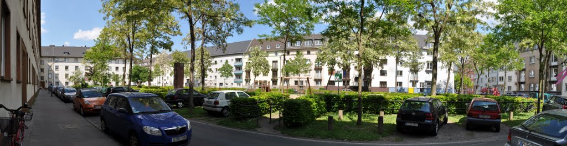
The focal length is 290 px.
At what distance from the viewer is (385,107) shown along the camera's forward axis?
1656cm

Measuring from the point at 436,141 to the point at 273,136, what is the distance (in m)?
5.79

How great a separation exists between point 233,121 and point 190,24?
745cm

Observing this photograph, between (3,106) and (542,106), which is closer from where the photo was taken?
(3,106)

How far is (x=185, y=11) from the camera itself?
16.2m

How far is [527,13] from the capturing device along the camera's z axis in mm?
14680

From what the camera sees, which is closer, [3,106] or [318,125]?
[3,106]

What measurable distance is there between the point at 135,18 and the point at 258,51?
155ft

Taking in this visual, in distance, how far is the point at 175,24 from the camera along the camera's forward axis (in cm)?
2508

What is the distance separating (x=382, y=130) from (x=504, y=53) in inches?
1425

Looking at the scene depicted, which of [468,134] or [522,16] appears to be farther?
[522,16]

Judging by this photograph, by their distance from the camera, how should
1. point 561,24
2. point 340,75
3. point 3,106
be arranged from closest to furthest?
point 3,106 → point 561,24 → point 340,75

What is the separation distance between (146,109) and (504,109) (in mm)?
20033

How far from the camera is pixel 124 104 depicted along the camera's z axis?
8.29m

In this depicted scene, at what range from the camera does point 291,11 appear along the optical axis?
25609 millimetres

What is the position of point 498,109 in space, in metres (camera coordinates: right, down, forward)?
(8.60, 1.46, 11.53)

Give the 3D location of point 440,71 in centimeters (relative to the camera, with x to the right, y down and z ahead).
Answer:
(3316, -35, 6097)

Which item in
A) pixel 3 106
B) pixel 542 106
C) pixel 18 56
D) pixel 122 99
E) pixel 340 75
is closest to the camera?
pixel 3 106

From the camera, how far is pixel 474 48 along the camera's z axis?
36000 mm

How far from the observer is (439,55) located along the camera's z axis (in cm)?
3903

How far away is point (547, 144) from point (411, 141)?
5170mm

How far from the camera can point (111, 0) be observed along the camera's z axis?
1967 cm

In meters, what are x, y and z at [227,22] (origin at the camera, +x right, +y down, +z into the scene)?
(-3.78, -3.42, 19.59)
